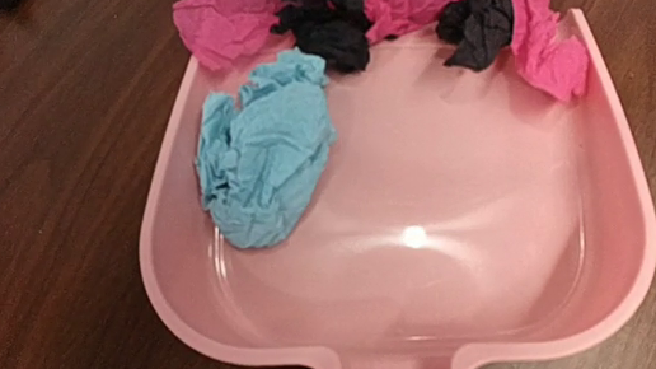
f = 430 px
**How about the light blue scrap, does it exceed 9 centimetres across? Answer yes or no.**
No.

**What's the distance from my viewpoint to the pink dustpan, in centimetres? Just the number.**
12.6

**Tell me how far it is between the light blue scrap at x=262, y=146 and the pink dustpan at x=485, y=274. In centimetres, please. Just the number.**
7.6

